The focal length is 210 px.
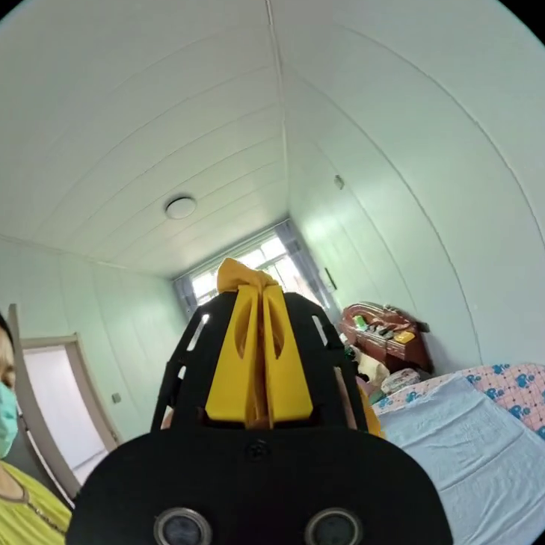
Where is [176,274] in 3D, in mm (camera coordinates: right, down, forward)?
(-2020, 15, 4107)

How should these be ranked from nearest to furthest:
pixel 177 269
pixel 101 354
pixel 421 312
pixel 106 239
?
pixel 421 312
pixel 101 354
pixel 106 239
pixel 177 269

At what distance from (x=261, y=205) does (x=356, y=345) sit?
2.53m

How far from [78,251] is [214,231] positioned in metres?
2.16

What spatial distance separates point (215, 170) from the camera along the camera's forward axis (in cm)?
226.4

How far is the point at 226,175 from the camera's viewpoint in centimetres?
241.9

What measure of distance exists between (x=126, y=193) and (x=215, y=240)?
6.300 feet

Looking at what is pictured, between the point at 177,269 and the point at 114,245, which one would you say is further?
the point at 177,269

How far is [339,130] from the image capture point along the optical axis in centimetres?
133.3

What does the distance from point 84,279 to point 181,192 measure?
1.70 meters

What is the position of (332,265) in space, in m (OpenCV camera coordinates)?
(0.864, -0.108, 2.965)

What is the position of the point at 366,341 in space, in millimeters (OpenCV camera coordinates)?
(1077, 753, 2150)

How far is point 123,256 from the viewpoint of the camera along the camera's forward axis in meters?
2.76

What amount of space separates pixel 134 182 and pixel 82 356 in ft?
6.37

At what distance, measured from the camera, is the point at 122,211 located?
81.44 inches

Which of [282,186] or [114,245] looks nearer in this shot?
[114,245]

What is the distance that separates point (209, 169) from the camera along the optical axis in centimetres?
221.2

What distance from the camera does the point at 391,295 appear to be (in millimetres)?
1704

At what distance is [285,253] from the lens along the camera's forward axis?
4031mm

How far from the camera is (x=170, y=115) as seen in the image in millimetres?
1399

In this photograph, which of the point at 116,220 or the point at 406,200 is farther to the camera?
the point at 116,220

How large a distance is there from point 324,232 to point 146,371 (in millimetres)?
3026

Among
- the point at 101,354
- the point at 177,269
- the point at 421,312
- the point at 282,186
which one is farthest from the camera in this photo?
the point at 177,269
